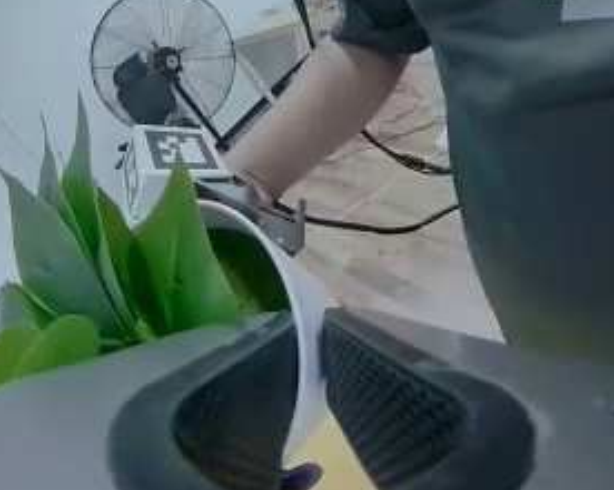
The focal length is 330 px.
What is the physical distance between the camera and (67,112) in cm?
191.0

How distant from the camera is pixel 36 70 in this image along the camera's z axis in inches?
66.10

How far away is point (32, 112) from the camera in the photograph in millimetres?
1775

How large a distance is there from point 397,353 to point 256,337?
1.49 inches

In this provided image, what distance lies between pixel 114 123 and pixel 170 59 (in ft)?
3.306

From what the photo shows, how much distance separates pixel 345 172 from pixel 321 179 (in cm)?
15.5

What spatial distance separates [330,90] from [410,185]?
1.372m

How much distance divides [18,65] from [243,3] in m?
1.815

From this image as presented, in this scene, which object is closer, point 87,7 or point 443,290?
point 443,290

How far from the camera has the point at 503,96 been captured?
16.1cm

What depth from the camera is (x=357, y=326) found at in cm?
10.4

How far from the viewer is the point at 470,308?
1171mm

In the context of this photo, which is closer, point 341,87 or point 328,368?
point 328,368

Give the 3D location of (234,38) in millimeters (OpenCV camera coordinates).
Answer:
(-584, -1587, 2247)

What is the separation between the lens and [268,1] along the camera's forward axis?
236.6 cm

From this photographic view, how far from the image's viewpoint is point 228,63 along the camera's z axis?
61.04 inches

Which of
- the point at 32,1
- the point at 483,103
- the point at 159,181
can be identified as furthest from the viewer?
the point at 32,1

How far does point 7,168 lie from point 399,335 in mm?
2430

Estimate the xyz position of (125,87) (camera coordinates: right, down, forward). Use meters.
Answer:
(-1.258, -1.008, 1.934)

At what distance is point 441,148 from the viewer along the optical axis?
1.597 m

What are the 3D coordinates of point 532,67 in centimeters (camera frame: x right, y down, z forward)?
(11.9, -8.5, 13.7)

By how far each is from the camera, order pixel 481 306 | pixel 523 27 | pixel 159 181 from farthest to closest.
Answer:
1. pixel 481 306
2. pixel 159 181
3. pixel 523 27
